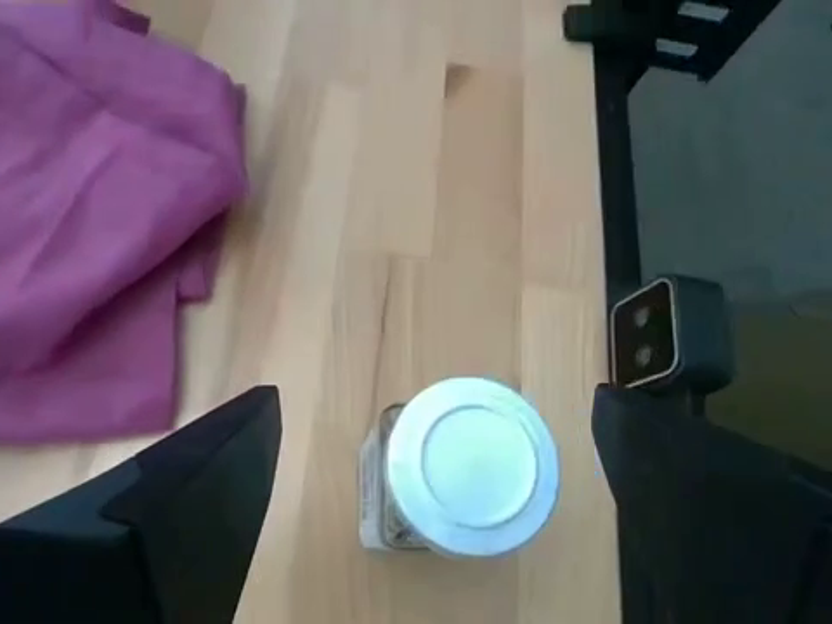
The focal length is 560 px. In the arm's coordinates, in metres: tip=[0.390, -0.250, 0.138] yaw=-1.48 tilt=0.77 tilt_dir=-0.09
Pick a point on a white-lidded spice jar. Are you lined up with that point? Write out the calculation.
White-lidded spice jar: pixel (460, 475)
Spot straight below the gripper: (395, 447)
Offset right in the picture ≈ 0.016 m
Offset up in the picture ≈ -0.007 m
Picture right, in the arm's axes = (cos(yaw), sin(yaw)) = (cos(-1.48), sin(-1.48)) = (0.091, -0.996)
Picture up, in the arm's axes = (-sin(yaw), cos(yaw)) = (0.996, 0.091)
Move = offset right * picture right + offset up * picture up = 0.016 * (0.091, -0.996) + (-0.007) * (0.996, 0.091) = (-0.006, -0.017) m
Goal = tip + move = (0.390, -0.250) + (-0.006, -0.017) = (0.384, -0.267) m
Distance to move = sqrt((-0.006)^2 + (-0.017)^2) = 0.018 m
Lined up (within 0.02 m)? 0.018 < 0.02, so yes
